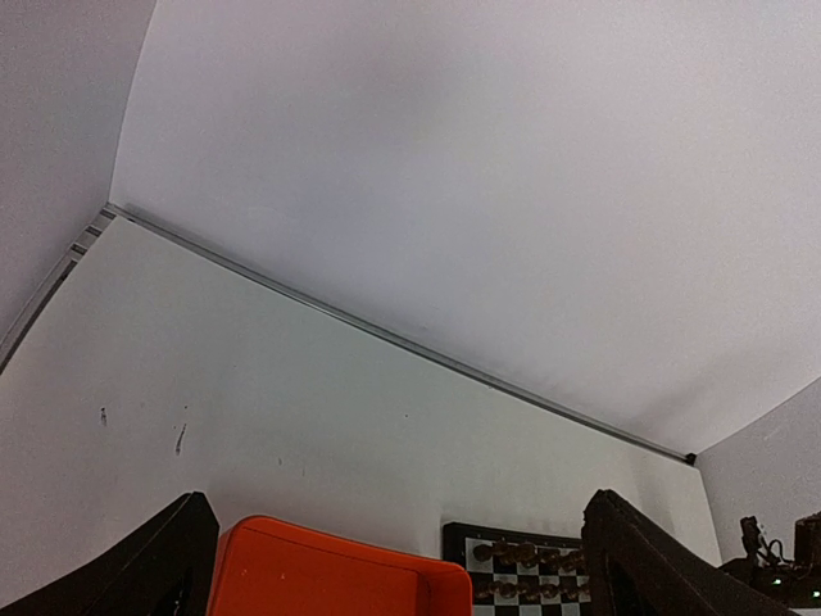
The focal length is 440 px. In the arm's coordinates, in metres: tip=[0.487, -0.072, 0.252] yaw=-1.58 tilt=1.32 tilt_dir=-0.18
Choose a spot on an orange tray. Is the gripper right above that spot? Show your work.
Orange tray: at (284, 570)
Spot straight below the gripper: (203, 595)
Error right in the image ≈ 0.055 m
Error up in the image ≈ 0.032 m
Image right, in the arm's axes = (cos(yaw), sin(yaw)) = (cos(-1.58), sin(-1.58)) = (-0.009, -1.000)
Image up, in the arm's axes = (-sin(yaw), cos(yaw)) = (1.000, -0.009)
Move = error right * image right + error up * image up = 0.055 * (-0.009, -1.000) + 0.032 * (1.000, -0.009) = (0.032, -0.055) m
New position = tip + move = (0.487, -0.072) + (0.032, -0.055) = (0.519, -0.127) m
Length of the move = sqrt(0.032^2 + (-0.055)^2) = 0.064 m
Lined up (within 0.02 m)? 0.064 >= 0.02, so no
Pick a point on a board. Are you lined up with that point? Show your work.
Board: at (459, 538)
Spot straight below the gripper: (203, 595)
Error right in the image ≈ 0.210 m
Error up in the image ≈ 0.081 m
Image right, in the arm's axes = (cos(yaw), sin(yaw)) = (cos(-1.58), sin(-1.58)) = (-0.009, -1.000)
Image up, in the arm's axes = (-sin(yaw), cos(yaw)) = (1.000, -0.009)
Move = error right * image right + error up * image up = 0.210 * (-0.009, -1.000) + 0.081 * (1.000, -0.009) = (0.079, -0.211) m
New position = tip + move = (0.487, -0.072) + (0.079, -0.211) = (0.566, -0.283) m
Length of the move = sqrt(0.079^2 + (-0.211)^2) = 0.225 m
Lined up (within 0.02 m)? 0.225 >= 0.02, so no
